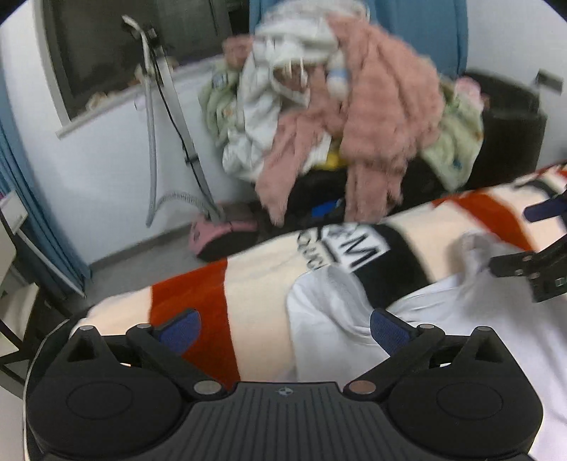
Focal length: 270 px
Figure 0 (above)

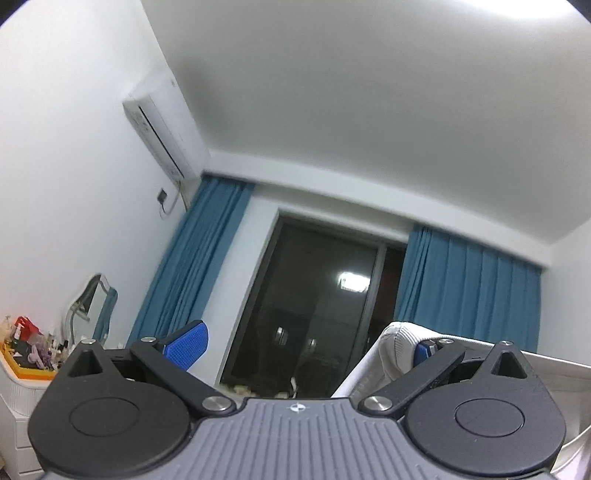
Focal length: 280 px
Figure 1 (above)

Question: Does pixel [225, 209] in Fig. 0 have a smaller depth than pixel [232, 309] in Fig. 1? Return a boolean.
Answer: true

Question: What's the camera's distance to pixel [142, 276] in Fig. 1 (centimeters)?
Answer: about 180.4 centimeters

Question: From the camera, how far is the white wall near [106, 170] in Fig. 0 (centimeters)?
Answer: about 100.8 centimeters

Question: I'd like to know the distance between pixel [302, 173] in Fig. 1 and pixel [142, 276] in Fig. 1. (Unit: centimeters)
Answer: about 142.9 centimeters

